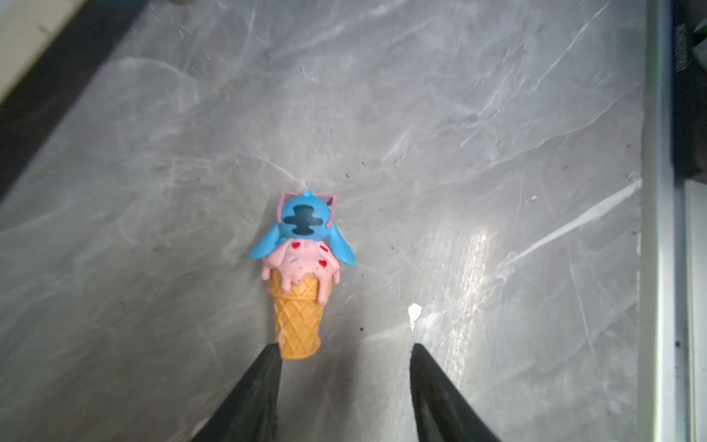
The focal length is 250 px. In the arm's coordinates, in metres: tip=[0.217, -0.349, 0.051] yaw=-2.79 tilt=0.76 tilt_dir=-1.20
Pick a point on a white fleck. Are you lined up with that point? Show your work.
White fleck: pixel (413, 310)
Spot straight below the gripper: (343, 339)
Error right in the image ~ 0.040 m
Error up in the image ~ 0.014 m
Image right, in the arm's axes = (cos(yaw), sin(yaw)) = (cos(-2.79), sin(-2.79)) = (-0.939, -0.344)
Image up, in the arm's axes = (-sin(yaw), cos(yaw)) = (0.344, -0.939)
Move = error right * image right + error up * image up = 0.040 * (-0.939, -0.344) + 0.014 * (0.344, -0.939) = (-0.033, -0.027) m
Target = tip + move = (0.217, -0.349) + (-0.033, -0.027) = (0.184, -0.376) m
Distance to move = sqrt((-0.033)**2 + (-0.027)**2) = 0.043 m
Lined up (within 0.02 m)? 0.043 >= 0.02, so no
